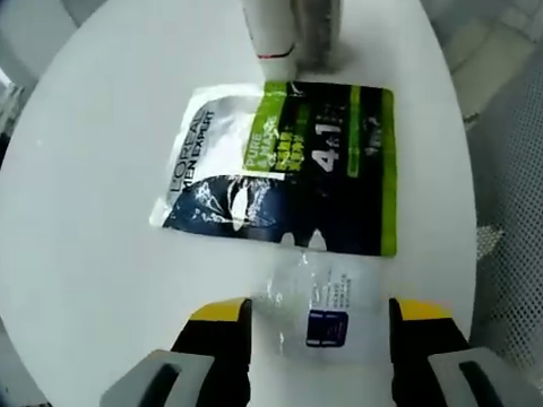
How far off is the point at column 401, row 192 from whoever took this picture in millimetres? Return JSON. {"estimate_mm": 129}
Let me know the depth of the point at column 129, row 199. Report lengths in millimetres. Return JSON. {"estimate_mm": 169}
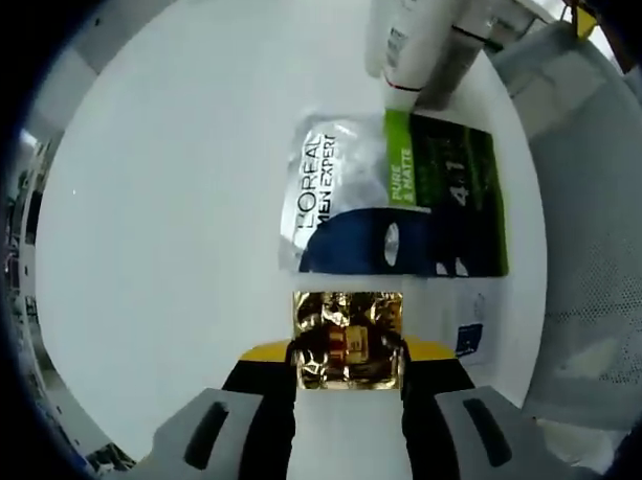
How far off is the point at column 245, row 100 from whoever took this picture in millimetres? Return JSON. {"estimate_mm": 154}
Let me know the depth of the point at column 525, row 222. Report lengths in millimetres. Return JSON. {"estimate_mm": 122}
